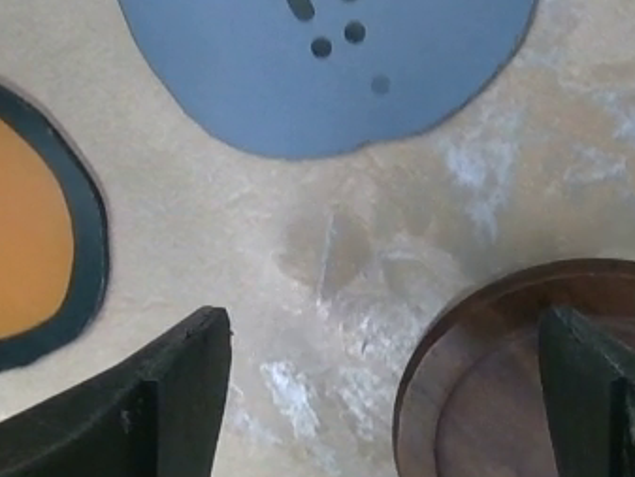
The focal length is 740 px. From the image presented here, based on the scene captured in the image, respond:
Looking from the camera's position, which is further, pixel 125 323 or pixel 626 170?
pixel 125 323

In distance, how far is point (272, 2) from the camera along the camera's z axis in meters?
0.150

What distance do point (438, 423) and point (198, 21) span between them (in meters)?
0.100

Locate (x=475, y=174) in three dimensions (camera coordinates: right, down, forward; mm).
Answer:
(33, -13, 150)

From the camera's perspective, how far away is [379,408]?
17.4 centimetres

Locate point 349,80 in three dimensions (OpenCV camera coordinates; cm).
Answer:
(0.7, -3.2, 15.0)

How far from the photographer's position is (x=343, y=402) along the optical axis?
0.580 feet

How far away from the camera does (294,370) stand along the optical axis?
0.178 meters

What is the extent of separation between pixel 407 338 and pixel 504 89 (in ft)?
0.194

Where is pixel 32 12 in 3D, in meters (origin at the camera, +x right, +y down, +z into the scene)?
(-0.062, -0.050, 0.168)

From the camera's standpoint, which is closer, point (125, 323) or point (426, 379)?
point (426, 379)

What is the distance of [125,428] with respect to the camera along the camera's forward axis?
9.3cm

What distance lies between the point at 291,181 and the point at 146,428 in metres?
0.075

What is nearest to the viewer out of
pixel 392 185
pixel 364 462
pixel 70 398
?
pixel 70 398

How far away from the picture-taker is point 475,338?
15.5 cm

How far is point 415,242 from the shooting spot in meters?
0.159

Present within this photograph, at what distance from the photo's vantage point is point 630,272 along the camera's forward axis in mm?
141

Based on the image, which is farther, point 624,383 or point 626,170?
point 626,170

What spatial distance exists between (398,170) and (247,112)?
1.34 inches

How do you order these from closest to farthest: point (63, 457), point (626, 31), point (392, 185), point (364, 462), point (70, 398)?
point (63, 457) → point (70, 398) → point (626, 31) → point (392, 185) → point (364, 462)

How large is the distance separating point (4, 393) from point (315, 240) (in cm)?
10.3

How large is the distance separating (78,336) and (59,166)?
44 mm

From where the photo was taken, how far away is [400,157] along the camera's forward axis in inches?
6.05
